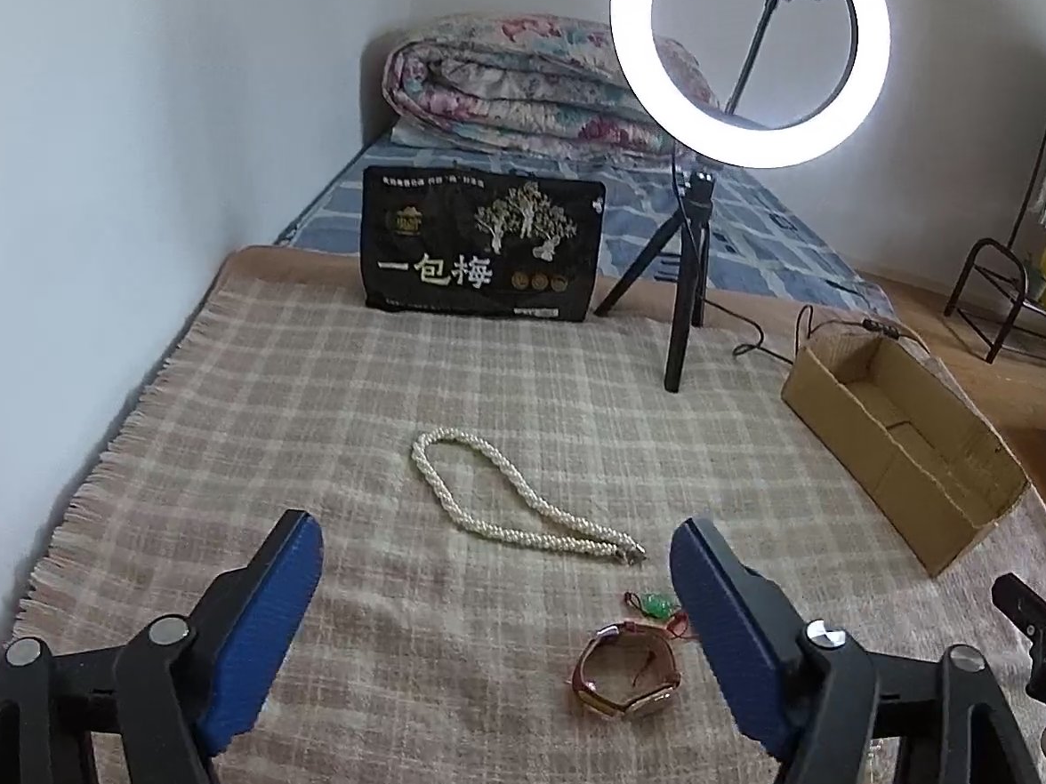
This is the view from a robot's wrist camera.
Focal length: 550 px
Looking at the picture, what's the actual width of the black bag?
Approximately 0.141m
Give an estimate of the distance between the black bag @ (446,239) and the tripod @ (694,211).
Approximately 0.237m
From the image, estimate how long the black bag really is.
Approximately 0.233m
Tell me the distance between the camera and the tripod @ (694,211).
Approximately 0.465m
